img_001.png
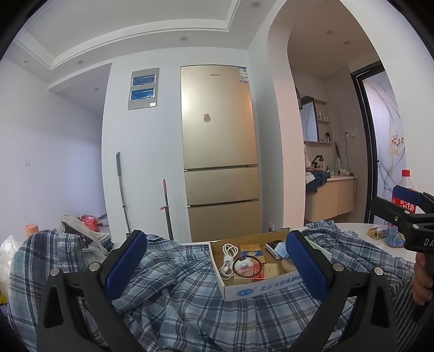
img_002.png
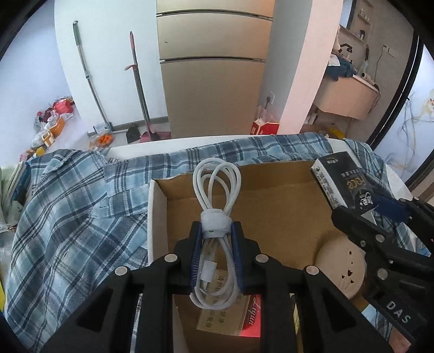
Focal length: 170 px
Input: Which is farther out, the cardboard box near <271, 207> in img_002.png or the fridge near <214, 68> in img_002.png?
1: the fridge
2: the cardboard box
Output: 1
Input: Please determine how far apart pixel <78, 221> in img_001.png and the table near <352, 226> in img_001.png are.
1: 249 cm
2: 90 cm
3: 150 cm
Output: 2
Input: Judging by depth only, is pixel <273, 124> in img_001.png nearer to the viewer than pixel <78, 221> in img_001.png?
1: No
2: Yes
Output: 1
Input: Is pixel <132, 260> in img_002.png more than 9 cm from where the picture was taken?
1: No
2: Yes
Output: 2
